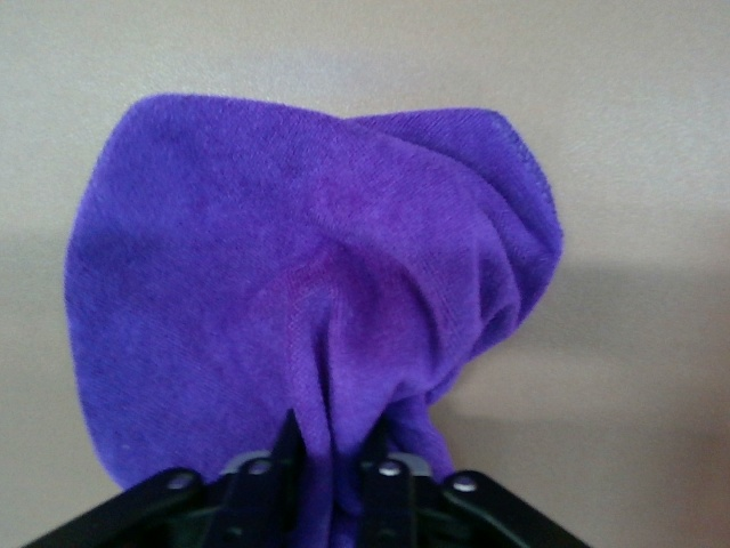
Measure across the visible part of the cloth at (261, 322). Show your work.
Real size: about 15.7 cm
Edge pixels: (66, 312), (509, 335)
Size in pixels = sqrt((509 - 66)^2 + (335 - 312)^2) = 444 px
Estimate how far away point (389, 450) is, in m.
0.131
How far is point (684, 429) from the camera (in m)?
0.166
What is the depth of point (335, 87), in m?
0.155
